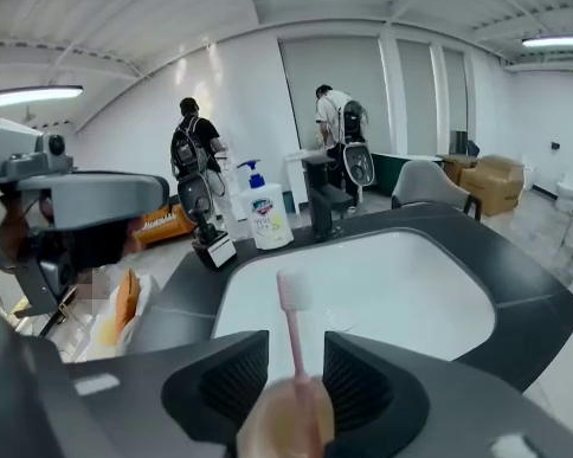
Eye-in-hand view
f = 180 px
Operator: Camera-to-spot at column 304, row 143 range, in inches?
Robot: ~103.2 in
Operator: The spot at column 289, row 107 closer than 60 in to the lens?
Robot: no
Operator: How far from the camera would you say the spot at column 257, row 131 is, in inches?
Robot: ~98.4 in
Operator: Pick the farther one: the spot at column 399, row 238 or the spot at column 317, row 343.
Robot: the spot at column 399, row 238
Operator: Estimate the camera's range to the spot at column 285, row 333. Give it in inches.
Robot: ~8.9 in
